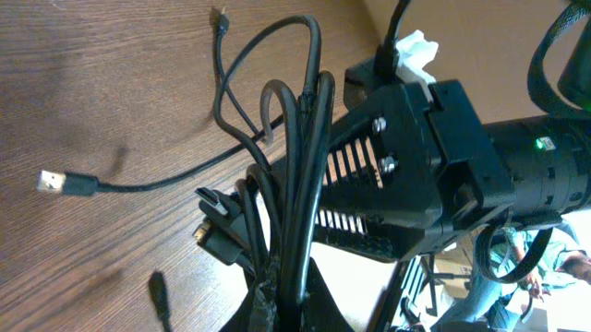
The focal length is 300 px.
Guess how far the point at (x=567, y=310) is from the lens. The camera sees the point at (x=567, y=310) at a depth of 228.1 centimeters.
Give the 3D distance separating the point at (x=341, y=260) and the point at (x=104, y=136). Taking depth into account, the point at (x=341, y=260) and the point at (x=104, y=136) are 34.9 centimeters apart.
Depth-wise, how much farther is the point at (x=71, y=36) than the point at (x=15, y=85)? The offset in depth of the point at (x=71, y=36) relative to the point at (x=15, y=85) is 3.4 centimeters.
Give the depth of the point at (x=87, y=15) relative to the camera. Relative to the camera, the point at (x=87, y=15) sits at a depth of 26.7 centimeters.
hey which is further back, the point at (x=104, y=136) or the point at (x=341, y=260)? Comparing the point at (x=104, y=136) with the point at (x=341, y=260), the object at greater depth is the point at (x=341, y=260).
